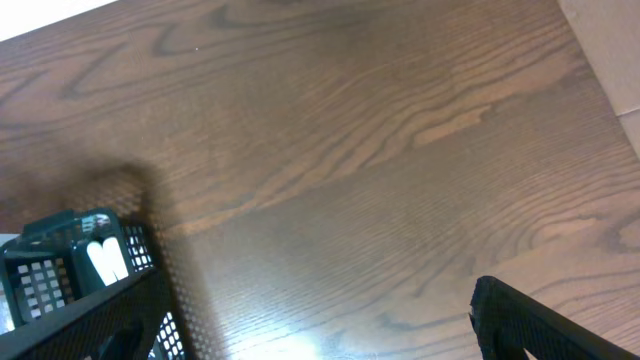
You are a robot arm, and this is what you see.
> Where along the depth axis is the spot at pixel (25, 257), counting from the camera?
Maybe 35.1cm.
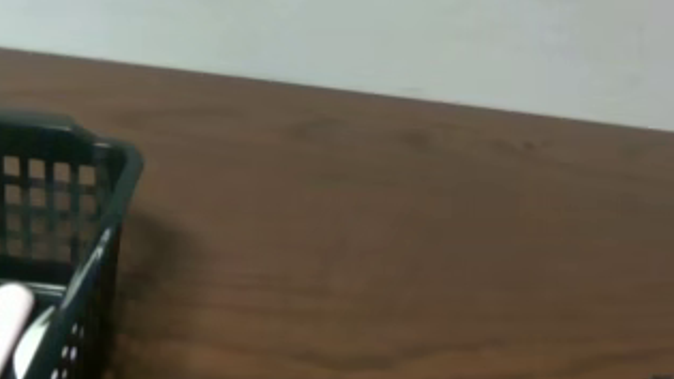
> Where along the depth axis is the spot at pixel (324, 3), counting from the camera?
Maybe 58.5cm.
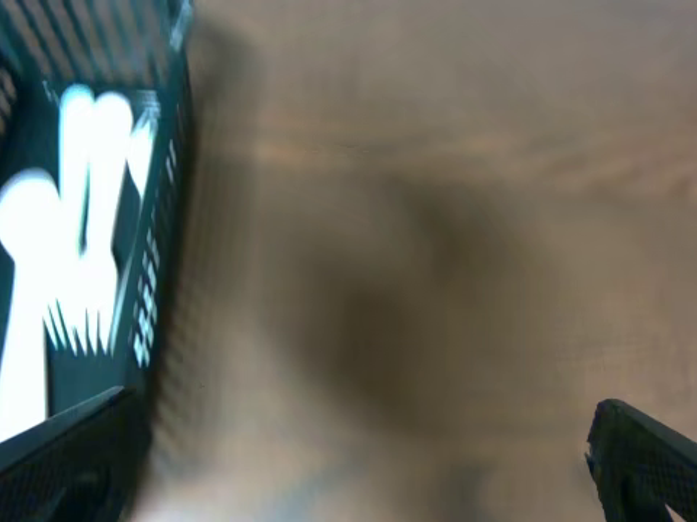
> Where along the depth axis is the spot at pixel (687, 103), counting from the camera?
Maybe 38.2cm.
